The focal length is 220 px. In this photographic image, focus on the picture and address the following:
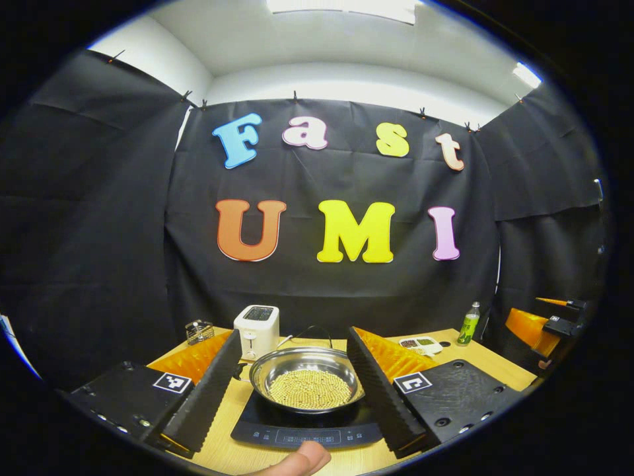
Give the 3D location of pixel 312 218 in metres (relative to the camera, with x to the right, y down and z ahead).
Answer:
(-0.018, -0.095, 0.905)

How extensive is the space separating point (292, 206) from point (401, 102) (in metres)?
1.104

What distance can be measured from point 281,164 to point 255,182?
0.152 metres

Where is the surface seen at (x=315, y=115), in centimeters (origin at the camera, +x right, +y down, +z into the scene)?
(0.6, -74.9, 96.2)

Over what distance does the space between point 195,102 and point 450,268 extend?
1857 mm

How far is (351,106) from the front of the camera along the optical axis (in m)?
0.970

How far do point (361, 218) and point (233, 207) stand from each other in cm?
57.0

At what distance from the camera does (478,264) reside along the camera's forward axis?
846mm

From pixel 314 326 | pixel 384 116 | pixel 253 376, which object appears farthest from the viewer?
pixel 384 116

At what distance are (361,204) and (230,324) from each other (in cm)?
84.1

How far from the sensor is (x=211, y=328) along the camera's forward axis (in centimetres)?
58.1

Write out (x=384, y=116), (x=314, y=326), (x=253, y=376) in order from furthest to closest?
(x=384, y=116) > (x=314, y=326) > (x=253, y=376)

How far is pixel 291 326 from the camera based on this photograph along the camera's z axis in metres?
0.818

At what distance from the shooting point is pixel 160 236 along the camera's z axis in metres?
0.751

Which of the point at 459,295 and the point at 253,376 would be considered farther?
the point at 459,295

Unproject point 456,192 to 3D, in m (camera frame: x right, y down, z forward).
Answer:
(0.721, -0.262, 0.889)

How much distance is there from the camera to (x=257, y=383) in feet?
1.020

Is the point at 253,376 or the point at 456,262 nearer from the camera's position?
the point at 253,376

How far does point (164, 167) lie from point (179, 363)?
3.517 feet

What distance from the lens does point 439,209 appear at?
35.13 inches

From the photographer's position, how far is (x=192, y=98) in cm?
91.1

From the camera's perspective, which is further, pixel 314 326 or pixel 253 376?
pixel 314 326

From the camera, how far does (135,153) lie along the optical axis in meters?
0.597
